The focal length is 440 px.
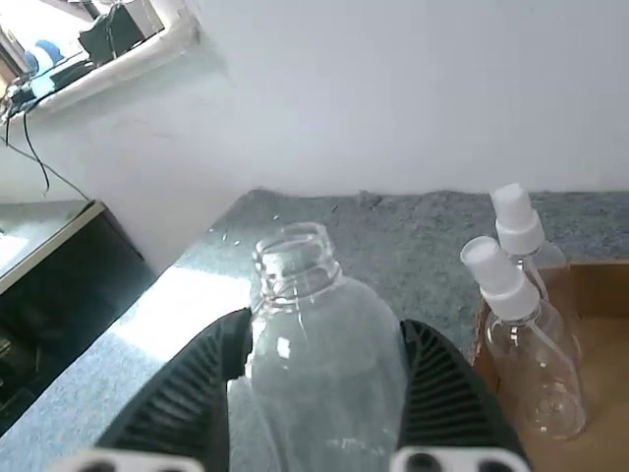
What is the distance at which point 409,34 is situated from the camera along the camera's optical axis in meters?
0.50

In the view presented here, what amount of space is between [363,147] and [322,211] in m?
0.13

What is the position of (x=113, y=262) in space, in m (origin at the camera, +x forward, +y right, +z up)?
(1.419, -0.670, -0.077)

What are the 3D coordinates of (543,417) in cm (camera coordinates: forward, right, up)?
(32.2, 15.9, -13.0)

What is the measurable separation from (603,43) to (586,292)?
0.774 ft

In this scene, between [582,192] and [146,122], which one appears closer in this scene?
[582,192]

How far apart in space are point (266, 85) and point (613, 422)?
1.912 feet

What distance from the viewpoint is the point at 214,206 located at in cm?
98.0

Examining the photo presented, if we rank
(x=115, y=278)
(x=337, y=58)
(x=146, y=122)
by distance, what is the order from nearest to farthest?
1. (x=337, y=58)
2. (x=146, y=122)
3. (x=115, y=278)

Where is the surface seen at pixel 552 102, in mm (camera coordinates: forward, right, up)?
(474, 244, 144)

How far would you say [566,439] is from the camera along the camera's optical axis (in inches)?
12.28

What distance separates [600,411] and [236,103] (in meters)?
0.63

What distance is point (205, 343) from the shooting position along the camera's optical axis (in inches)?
4.31

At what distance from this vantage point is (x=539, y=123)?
0.49 metres

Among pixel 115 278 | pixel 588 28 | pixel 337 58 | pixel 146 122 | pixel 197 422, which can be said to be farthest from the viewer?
pixel 115 278

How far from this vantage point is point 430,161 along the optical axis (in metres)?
0.60

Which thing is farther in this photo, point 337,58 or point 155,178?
point 155,178

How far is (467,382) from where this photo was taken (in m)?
0.10

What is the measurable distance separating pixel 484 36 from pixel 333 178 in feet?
1.06

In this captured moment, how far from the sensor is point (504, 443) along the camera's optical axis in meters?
0.08

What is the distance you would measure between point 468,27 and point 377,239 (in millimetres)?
276

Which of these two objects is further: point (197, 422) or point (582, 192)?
point (582, 192)

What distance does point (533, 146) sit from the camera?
20.36 inches
